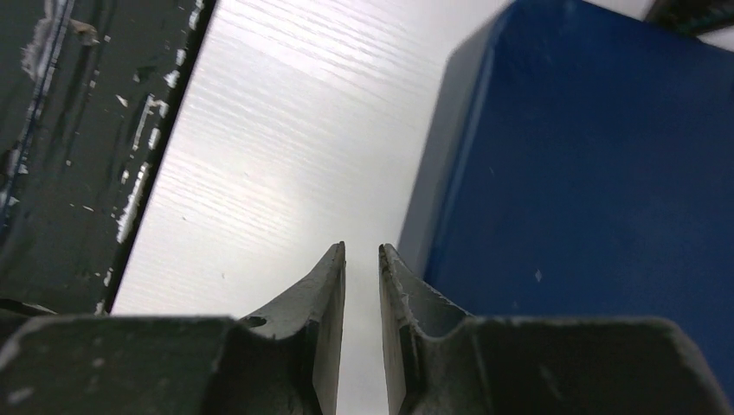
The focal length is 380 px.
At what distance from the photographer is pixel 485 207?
0.513ft

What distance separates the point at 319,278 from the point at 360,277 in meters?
0.123

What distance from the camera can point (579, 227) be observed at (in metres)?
0.163

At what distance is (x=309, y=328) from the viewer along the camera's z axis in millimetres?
68

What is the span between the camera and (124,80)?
0.650 feet

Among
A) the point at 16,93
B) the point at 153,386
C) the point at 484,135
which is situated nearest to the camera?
the point at 153,386

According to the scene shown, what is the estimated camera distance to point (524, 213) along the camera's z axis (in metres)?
0.159

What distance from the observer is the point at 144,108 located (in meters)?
0.201

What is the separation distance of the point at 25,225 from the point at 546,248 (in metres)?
0.266

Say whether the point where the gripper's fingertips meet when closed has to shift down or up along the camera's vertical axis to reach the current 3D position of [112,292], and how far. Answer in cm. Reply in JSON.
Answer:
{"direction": "down", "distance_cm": 3.1}

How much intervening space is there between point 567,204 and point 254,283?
0.170 meters

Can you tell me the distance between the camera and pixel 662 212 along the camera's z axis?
0.167 m

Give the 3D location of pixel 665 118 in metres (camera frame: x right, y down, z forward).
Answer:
(0.132, -0.040, 0.163)

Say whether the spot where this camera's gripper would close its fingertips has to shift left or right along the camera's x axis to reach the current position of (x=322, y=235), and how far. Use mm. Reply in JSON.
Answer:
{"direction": "left", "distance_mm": 23}

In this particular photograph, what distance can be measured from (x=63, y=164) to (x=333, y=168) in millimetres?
145

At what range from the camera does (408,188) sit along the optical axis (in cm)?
22.1

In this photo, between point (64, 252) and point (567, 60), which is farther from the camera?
point (64, 252)

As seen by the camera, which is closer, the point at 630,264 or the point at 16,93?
the point at 630,264

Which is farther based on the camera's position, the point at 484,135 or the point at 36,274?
the point at 36,274

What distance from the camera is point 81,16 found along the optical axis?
0.192 meters

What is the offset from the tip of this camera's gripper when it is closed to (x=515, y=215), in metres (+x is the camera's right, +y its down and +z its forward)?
(0.065, -0.014, 0.009)

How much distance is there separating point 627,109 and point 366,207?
0.440ft

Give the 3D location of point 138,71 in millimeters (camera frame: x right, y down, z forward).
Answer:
(-121, -74, 198)

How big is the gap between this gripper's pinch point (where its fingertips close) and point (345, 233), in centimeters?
7.2

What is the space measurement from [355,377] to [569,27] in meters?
0.217

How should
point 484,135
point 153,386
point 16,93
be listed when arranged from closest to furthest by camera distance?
point 153,386 → point 484,135 → point 16,93

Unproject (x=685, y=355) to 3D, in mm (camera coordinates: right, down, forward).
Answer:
(28, 13, 32)
